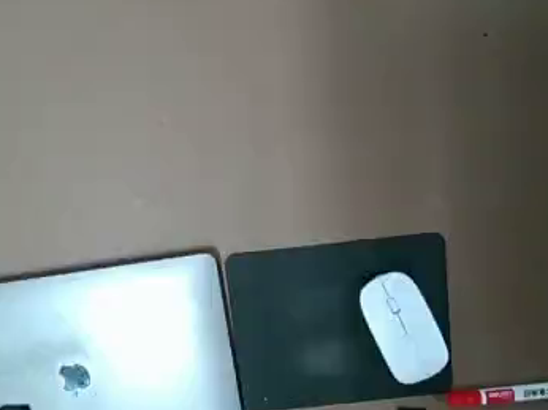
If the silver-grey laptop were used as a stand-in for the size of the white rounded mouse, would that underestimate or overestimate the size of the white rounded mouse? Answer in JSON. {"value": "overestimate"}
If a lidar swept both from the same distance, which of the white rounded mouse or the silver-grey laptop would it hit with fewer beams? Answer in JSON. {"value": "the white rounded mouse"}
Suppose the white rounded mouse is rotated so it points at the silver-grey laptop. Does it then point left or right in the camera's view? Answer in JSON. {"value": "left"}
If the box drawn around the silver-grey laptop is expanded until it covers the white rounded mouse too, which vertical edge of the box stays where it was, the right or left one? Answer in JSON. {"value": "left"}
